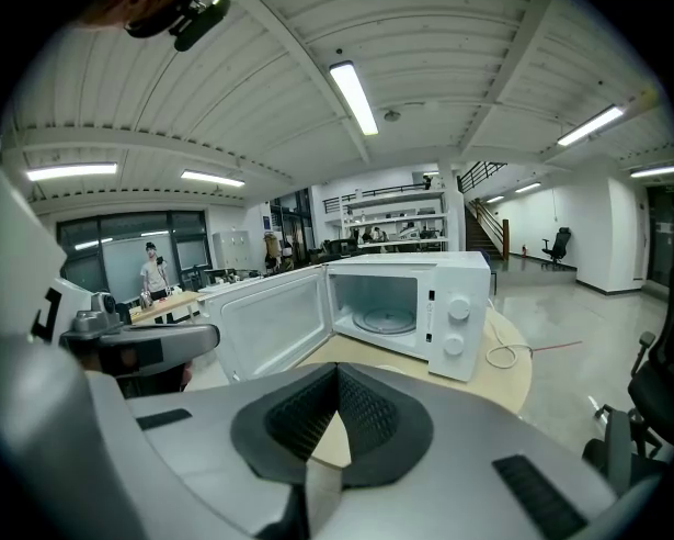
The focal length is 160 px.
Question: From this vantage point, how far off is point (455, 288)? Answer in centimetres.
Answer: Approx. 25.0 cm

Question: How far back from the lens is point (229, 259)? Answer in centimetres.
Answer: Approx. 362.5 cm

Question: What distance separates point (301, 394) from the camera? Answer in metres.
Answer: Approx. 0.067 m

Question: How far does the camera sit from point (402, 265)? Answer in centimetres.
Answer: Approx. 35.1 cm

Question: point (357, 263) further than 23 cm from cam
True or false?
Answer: True

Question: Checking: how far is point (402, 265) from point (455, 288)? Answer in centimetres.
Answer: Approx. 12.5 cm

